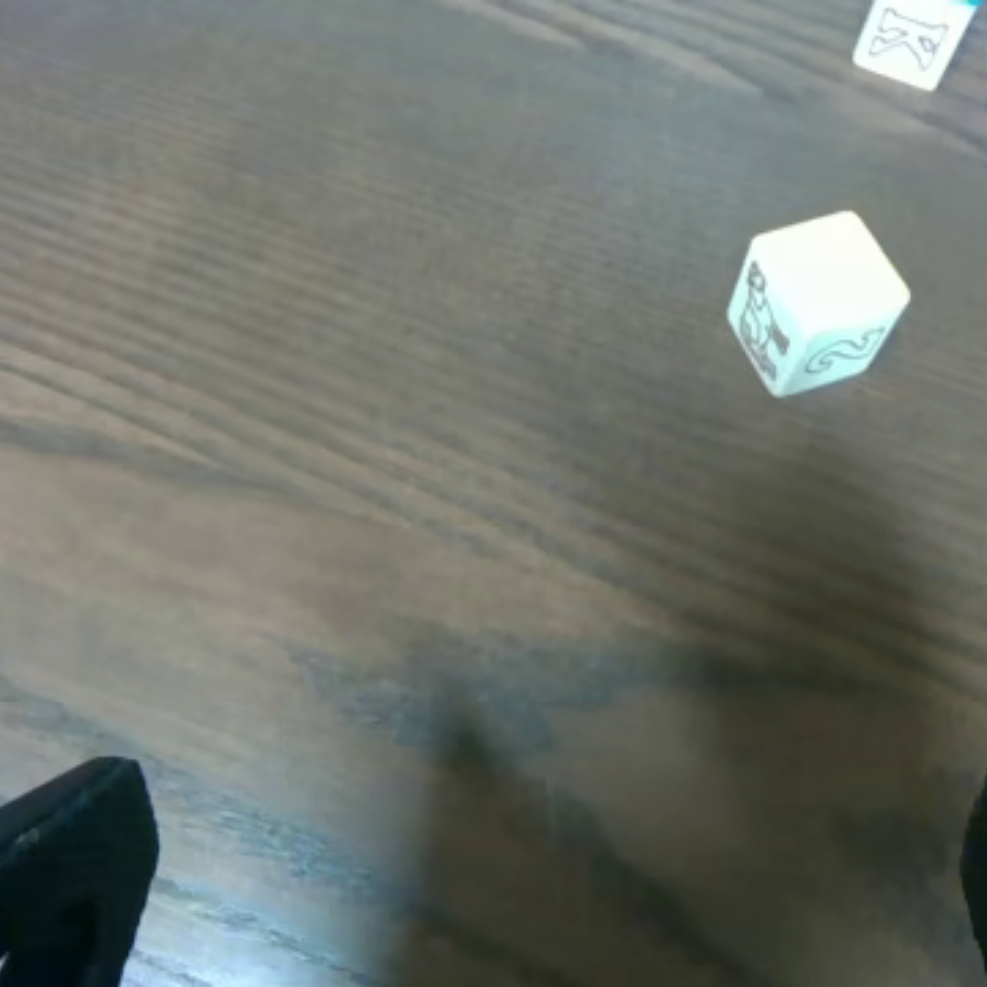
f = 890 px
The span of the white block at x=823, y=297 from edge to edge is 4.0 centimeters.
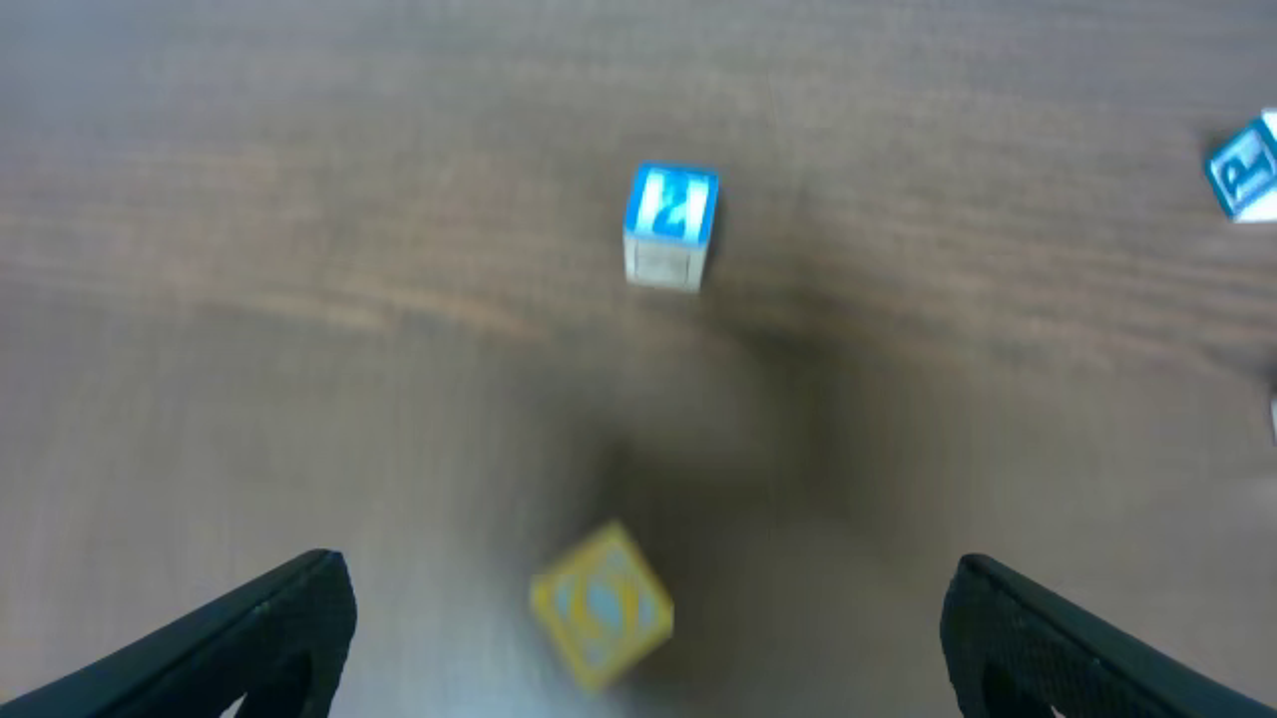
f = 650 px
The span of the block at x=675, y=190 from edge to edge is 2.9 centimeters.
